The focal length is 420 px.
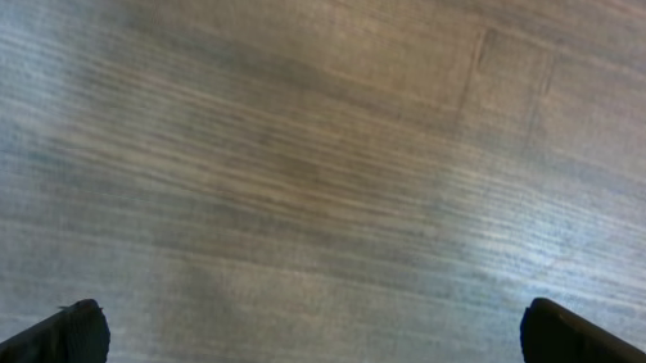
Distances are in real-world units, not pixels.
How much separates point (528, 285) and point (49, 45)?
0.700 feet

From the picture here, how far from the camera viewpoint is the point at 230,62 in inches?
6.05

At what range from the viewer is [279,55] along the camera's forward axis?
0.158 meters

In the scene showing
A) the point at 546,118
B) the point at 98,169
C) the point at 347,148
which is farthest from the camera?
the point at 546,118

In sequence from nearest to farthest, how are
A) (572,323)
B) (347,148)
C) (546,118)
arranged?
(572,323) < (347,148) < (546,118)

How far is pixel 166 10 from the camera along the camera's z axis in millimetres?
148

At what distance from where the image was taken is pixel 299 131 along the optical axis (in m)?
0.161

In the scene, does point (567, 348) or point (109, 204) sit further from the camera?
point (109, 204)

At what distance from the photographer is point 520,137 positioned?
0.184m

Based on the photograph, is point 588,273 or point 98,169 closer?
point 98,169

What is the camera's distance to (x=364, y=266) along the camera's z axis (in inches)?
6.66

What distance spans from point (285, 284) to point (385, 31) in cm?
10.8

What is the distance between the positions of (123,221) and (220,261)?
0.121ft

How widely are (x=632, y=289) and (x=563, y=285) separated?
0.133 feet

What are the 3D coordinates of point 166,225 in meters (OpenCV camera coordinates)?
(-0.057, 0.016, 0.151)

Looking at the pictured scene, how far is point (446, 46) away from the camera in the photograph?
17.4 cm

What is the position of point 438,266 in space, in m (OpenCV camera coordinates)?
(0.049, 0.036, 0.177)

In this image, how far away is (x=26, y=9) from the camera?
13.7 centimetres

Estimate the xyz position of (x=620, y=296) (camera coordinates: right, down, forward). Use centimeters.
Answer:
(14.3, 5.6, 20.1)

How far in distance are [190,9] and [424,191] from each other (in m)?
0.115

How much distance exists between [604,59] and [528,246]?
3.73 inches

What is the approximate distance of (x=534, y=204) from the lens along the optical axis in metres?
0.187
